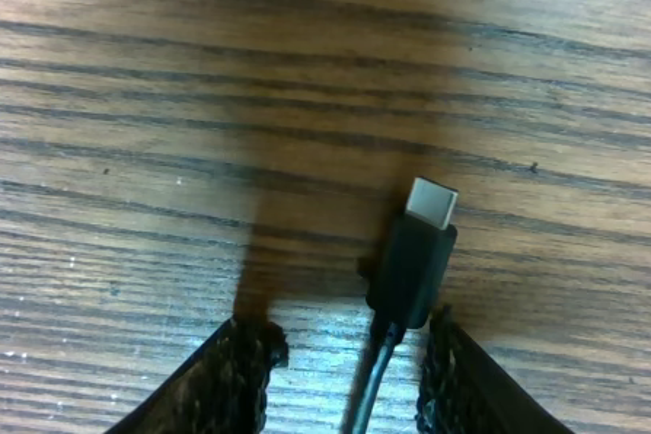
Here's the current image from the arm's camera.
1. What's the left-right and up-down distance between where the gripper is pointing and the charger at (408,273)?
1.1 centimeters right, 1.8 centimeters up.
